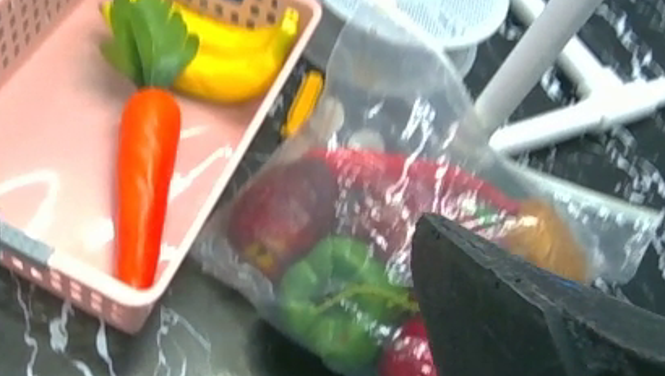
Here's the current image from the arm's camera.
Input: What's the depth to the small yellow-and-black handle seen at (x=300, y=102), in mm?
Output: 577 millimeters
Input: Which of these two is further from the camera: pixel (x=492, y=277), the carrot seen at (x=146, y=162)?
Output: the carrot seen at (x=146, y=162)
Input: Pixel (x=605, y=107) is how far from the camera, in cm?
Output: 67.0 centimeters
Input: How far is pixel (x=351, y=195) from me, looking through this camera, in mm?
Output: 461 millimeters
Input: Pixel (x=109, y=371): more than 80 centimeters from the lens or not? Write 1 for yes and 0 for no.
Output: 0
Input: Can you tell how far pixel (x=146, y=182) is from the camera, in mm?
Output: 472 millimeters
